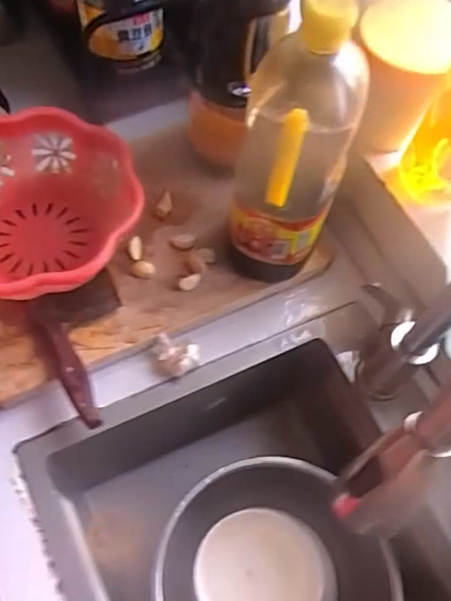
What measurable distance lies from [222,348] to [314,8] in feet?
1.210

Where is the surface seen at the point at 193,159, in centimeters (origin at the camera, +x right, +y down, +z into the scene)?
(-4.4, -18.4, 74.8)

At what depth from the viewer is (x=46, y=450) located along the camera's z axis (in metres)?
0.595

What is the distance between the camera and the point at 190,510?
0.774 meters

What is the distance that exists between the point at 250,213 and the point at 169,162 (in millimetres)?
215

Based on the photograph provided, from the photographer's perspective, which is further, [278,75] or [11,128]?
[11,128]

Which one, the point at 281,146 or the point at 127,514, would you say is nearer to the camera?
the point at 281,146

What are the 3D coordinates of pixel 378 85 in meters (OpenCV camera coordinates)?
(0.154, -0.217, 0.598)

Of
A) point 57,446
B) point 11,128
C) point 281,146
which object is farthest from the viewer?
point 11,128

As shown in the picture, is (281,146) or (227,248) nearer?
(281,146)

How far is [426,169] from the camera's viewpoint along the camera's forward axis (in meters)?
0.642

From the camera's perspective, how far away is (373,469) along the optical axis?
35.1cm

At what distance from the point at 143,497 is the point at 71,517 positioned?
0.210m

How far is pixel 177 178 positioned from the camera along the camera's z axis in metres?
0.755

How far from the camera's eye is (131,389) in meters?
0.635

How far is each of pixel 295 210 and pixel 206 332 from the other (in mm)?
191

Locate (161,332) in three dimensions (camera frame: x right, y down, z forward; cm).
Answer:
(-7.5, 3.7, 64.1)

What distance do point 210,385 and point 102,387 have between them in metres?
0.126

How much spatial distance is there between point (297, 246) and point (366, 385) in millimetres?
179

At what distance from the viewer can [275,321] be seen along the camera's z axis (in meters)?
0.695

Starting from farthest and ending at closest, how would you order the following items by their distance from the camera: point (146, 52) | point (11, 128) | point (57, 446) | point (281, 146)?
point (146, 52) → point (11, 128) → point (57, 446) → point (281, 146)

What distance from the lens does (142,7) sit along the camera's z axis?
28.39 inches

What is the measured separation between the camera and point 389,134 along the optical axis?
652mm
